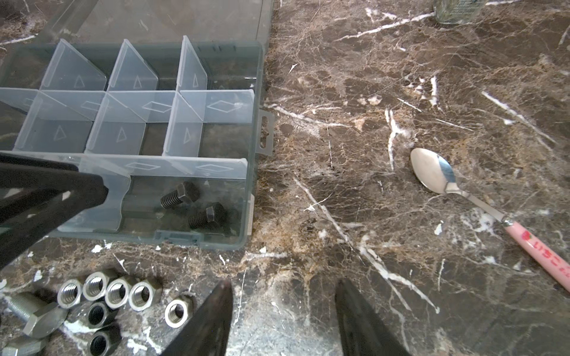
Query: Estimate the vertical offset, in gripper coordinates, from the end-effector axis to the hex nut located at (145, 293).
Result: down by 0.098 meters
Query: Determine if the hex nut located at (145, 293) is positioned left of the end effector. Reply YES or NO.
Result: YES
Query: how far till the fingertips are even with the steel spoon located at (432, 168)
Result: 0.122 meters
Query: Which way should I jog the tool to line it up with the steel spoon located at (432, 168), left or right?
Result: right
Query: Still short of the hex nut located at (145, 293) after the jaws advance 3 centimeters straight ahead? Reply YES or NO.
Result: YES
